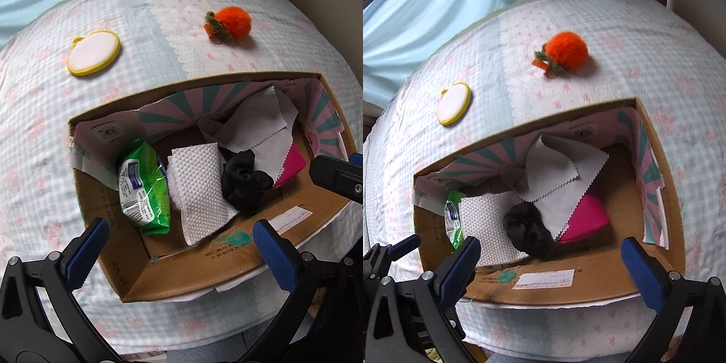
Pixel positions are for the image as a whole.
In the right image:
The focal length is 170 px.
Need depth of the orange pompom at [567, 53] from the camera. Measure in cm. 21.7 centimeters
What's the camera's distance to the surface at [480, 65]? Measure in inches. 13.1 inches
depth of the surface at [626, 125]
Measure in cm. 16.4 centimeters
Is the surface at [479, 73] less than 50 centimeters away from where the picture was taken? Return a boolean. true
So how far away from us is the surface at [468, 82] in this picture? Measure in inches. 13.1 inches
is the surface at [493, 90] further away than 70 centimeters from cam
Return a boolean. false
